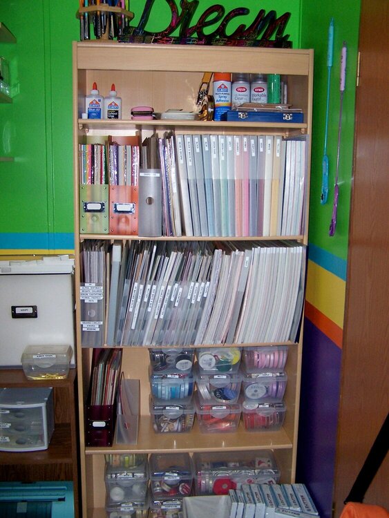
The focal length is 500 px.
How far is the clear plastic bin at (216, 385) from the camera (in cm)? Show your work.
Opposite edges: (195, 385), (241, 385)
Real size ≈ 19.9 cm
Size in pixels = 241 − 195 = 46 px
Depth = focal length × real size ÷ size in pixels = 500 × 19.9 ÷ 46 = 216.3 cm
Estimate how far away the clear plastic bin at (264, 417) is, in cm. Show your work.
Opposite edges: (242, 415), (285, 415)
Real size ≈ 19.4 cm
Size in pixels = 285 − 242 = 43 px
Depth = focal length × real size ÷ size in pixels = 500 × 19.4 ÷ 43 = 225.6 cm
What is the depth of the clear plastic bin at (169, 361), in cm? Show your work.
Opposite edges: (149, 361), (194, 360)
Real size ≈ 19.3 cm
Size in pixels = √((194 − 149)² + (361 − 360)²) = 45 px
Depth = focal length × real size ÷ size in pixels = 500 × 19.3 ÷ 45 = 214.4 cm
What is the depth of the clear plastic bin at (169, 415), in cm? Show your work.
Opposite edges: (150, 415), (195, 415)
Real size ≈ 20.0 cm
Size in pixels = 195 − 150 = 45 px
Depth = focal length × real size ÷ size in pixels = 500 × 20.0 ÷ 45 = 222.2 cm
